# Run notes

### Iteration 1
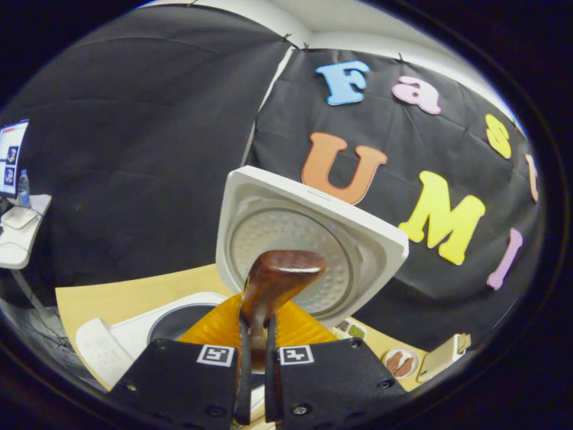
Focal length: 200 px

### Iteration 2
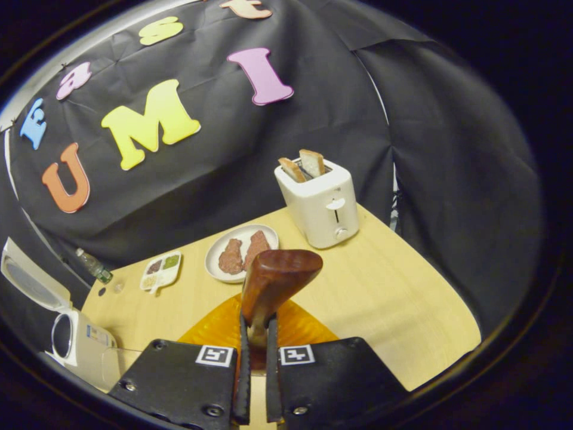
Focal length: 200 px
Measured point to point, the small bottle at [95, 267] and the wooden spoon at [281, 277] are 70.8 cm apart.
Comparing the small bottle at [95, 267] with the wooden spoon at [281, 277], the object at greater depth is the small bottle.
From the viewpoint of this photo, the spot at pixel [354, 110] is 65.7 cm away.
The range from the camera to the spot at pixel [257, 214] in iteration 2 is 76.7 cm.
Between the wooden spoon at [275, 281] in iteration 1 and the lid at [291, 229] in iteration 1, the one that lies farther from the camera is the lid.
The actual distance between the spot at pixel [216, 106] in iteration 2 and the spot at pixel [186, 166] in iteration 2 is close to 27.7 cm.
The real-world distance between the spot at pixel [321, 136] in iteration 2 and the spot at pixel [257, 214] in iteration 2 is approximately 43.7 cm.
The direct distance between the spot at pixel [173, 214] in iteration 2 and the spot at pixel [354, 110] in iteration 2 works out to 88.6 cm.
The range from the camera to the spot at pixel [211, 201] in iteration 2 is 69.0 cm.
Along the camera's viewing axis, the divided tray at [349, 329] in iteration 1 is 51.1 cm out.
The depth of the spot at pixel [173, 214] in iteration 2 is 66.0 cm.
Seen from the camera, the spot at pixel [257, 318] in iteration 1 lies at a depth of 9.4 cm.
